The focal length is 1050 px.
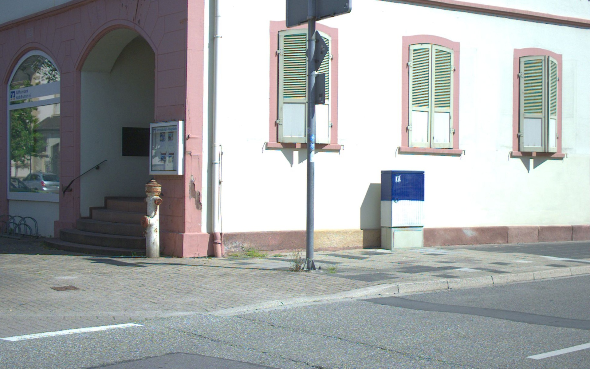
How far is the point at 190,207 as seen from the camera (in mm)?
16588

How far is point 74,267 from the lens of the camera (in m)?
15.6

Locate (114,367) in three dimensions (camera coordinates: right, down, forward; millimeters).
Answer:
(-1414, 1471, 8356)

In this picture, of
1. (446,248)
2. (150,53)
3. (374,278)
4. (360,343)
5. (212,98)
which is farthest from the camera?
(150,53)

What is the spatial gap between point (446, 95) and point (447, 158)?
116 centimetres

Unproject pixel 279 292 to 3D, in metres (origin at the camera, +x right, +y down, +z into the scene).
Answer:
(-0.16, 1.36, 12.85)

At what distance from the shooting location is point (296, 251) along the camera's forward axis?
57.7 ft

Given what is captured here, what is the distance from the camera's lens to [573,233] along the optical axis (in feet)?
69.9

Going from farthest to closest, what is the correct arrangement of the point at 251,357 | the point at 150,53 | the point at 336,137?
the point at 150,53, the point at 336,137, the point at 251,357

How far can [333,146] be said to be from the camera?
17931mm

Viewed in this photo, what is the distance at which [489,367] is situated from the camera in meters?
8.52

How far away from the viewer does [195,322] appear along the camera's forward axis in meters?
10.9

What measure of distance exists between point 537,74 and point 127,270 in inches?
382

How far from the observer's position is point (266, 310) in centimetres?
1160

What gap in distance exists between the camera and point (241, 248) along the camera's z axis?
1694 centimetres

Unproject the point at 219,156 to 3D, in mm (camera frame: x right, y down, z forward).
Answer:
(-1174, -389, 16744)

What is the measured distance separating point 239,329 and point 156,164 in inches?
425

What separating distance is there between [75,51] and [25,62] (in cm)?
289

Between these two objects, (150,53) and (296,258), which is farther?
(150,53)

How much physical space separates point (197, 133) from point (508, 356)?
8550 mm

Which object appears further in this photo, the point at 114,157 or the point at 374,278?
the point at 114,157

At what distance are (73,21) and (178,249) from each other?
6.07 meters

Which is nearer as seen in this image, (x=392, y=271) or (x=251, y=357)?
(x=251, y=357)
